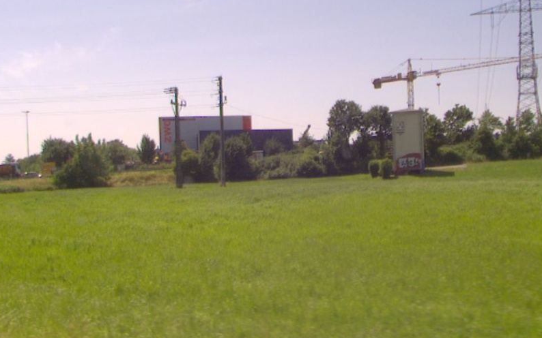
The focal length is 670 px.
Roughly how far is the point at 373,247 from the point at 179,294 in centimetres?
850

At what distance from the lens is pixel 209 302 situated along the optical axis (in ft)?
38.9

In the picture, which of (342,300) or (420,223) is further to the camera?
(420,223)

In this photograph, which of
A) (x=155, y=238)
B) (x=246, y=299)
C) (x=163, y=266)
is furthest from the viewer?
(x=155, y=238)

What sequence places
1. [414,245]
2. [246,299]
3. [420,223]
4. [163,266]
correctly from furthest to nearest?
[420,223] > [414,245] > [163,266] > [246,299]

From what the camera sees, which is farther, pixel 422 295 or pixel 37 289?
pixel 37 289

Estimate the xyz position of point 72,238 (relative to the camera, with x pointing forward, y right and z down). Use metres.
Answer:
(23.97, -7.05, 2.38)

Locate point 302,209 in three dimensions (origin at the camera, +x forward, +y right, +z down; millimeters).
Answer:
(37385, 1786, 2170)

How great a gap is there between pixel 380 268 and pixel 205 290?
439cm

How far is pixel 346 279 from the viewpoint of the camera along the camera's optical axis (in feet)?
43.5

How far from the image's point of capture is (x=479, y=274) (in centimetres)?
1343

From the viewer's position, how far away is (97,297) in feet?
43.5

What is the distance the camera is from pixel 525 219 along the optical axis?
2659 cm

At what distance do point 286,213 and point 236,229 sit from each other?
29.9ft

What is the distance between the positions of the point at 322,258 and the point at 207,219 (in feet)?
47.7

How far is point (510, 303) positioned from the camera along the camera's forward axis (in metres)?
11.1

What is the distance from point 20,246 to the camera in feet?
69.6

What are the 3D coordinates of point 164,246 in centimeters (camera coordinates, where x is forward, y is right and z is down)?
(2116, -334, 234)

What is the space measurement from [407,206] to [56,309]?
28.6 metres

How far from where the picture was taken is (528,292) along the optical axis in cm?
1084

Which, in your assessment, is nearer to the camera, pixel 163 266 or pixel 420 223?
pixel 163 266

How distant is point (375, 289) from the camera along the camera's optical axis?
1232 centimetres

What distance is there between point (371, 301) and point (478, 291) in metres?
2.20
